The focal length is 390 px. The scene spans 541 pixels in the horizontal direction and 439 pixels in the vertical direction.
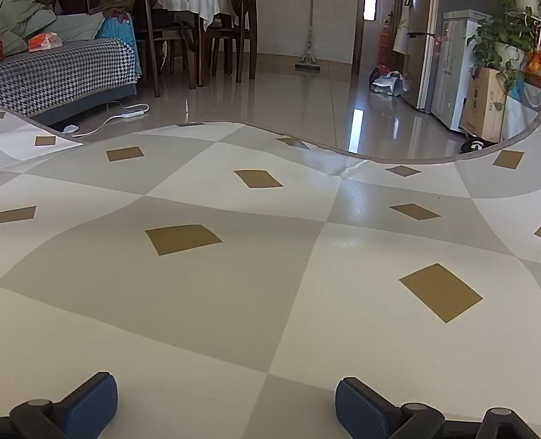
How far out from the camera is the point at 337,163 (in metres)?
0.57

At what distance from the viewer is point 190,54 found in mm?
2417

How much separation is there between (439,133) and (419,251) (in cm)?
215.3

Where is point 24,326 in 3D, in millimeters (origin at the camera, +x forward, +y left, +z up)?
(171, 127, -51)

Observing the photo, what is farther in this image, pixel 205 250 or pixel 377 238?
pixel 377 238

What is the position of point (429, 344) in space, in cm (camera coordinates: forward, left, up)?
(18.5, -8.3, -6.0)

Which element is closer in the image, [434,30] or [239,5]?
[434,30]

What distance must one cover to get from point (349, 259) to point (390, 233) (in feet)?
0.25

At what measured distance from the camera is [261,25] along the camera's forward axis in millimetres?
4220

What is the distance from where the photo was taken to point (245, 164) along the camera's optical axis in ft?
1.54

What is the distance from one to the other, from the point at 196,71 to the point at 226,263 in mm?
2517

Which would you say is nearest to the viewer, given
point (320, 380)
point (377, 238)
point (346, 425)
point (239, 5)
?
point (346, 425)

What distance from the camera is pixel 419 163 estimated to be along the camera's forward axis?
1.973 ft

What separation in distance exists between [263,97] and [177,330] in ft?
8.07

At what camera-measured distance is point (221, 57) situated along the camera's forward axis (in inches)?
124.16

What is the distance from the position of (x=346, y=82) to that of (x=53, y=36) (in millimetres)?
2805

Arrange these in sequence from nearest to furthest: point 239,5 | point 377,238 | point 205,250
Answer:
point 205,250 < point 377,238 < point 239,5

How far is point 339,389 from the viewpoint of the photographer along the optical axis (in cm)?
13.7

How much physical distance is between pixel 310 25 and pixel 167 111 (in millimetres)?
3069

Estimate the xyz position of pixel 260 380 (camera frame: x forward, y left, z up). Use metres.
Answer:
(0.160, 0.003, -0.069)

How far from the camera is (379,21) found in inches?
164.03

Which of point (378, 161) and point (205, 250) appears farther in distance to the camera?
point (378, 161)

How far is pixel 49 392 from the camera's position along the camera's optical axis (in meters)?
0.14
